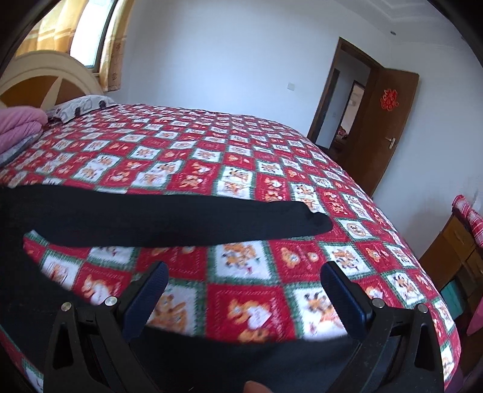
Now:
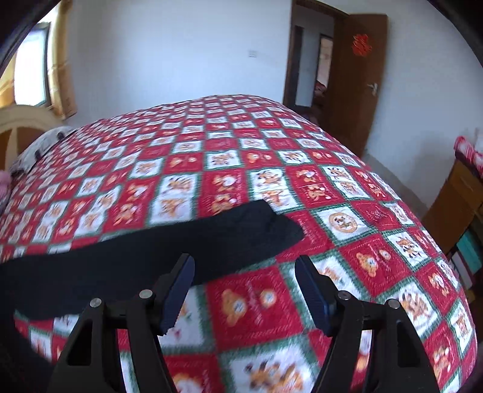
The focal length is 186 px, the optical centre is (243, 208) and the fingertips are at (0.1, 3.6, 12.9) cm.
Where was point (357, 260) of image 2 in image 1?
[366, 251]
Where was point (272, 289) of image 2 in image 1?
[315, 252]
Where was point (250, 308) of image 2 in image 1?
[302, 260]
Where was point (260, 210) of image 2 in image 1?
[303, 207]
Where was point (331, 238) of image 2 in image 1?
[348, 236]
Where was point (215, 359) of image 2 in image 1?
[282, 288]
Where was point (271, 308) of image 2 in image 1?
[316, 262]
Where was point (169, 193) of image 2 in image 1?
[230, 178]
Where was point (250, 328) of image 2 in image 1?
[304, 271]
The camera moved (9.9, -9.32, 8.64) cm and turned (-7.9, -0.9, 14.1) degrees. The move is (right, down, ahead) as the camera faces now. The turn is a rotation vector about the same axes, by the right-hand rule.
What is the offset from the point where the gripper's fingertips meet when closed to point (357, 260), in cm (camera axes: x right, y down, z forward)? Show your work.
Match in image 1: (366, 251)
Lens distortion: too large to triangulate
Estimated depth ≈ 22.2 cm
Right of the camera ≈ 16.3 cm
Down from the camera ≈ 7.5 cm
From the fingertips = (right, down, depth) - fingertips = (16.3, 7.5, 22.2) - (0.1, 3.6, 12.9) = (16.2, 3.9, 9.3) cm
Is that point where the fingertips would close? no
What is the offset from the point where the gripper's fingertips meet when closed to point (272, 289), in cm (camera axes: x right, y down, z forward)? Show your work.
Match in image 1: (315, 252)
Lens distortion: small
Corrected for the turn = (315, 252) rotated by (7.9, 0.9, -14.1) degrees = (323, 207)
Disparity in y = 207 - 289 = -82 px
Pixels from centre = 207 - 208 = -1 px
Depth = (focal length · move down - pixels from centre · move ahead) / disparity = (186 · (-9.32) - (-1) · 8.64) / (-82) = (-1733.52 - (-8.64)) / (-82) = -1724.88 / (-82) = 21.0 cm
Right of the camera ≈ 3.6 cm
Down from the camera ≈ 9.9 cm
From the fingertips = (right, down, depth) - fingertips = (3.6, 9.9, 21.0) - (0.1, 3.6, 12.9) = (3.5, 6.3, 8.1) cm
Is that point where the fingertips would close? no
